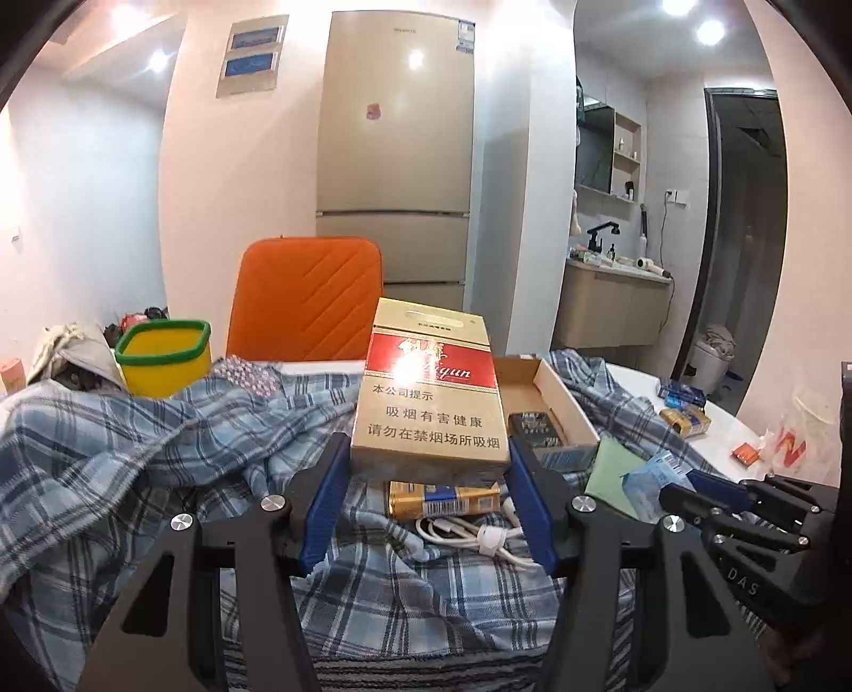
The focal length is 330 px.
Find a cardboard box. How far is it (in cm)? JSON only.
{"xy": [430, 421], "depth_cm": 11.2}
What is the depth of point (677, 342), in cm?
159.0
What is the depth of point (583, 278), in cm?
133.5
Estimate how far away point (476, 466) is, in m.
0.106
